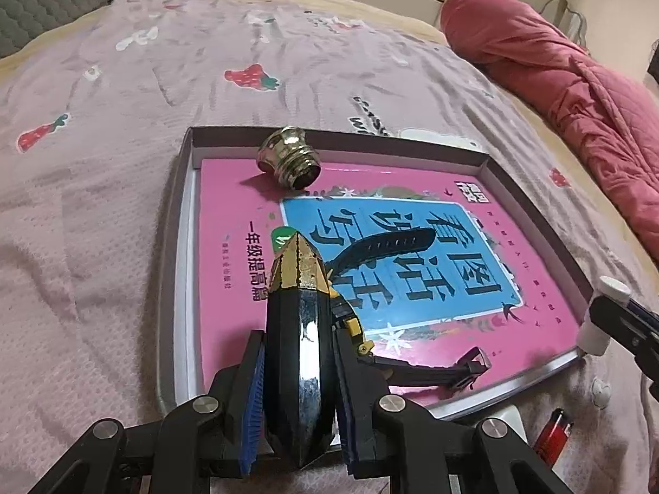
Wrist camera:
[request] Width of the silver threaded cap seen at (x=289, y=156) please.
A. 2.1 cm
B. 1.0 cm
C. 4.5 cm
[reply] C. 4.5 cm
[request] Give an estimate of the distance between the shallow box seen at (x=178, y=229) and the silver threaded cap seen at (x=289, y=156).
A. 9.1 cm
B. 5.6 cm
[reply] A. 9.1 cm
[request] Which sits in front relative to the camera, the shallow box seen at (x=178, y=229) or the silver threaded cap seen at (x=289, y=156)?
A. the shallow box
B. the silver threaded cap
[reply] A. the shallow box
